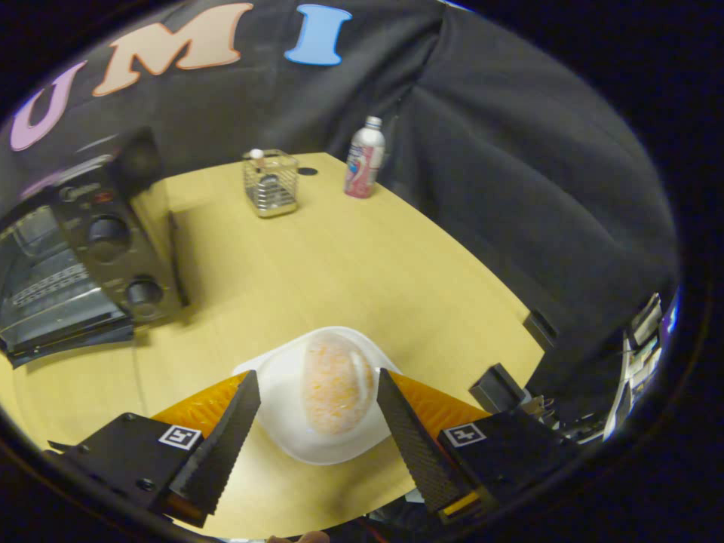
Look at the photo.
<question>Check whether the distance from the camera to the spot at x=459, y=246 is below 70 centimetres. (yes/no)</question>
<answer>yes</answer>
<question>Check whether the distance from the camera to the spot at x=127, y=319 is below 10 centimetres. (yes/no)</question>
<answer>no</answer>
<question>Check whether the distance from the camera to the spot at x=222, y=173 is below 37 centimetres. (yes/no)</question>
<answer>no</answer>
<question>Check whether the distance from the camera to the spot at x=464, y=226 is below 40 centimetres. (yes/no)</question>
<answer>no</answer>
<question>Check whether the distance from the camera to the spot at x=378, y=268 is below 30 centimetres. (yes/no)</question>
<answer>no</answer>
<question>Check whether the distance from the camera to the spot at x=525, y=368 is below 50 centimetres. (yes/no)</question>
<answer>yes</answer>
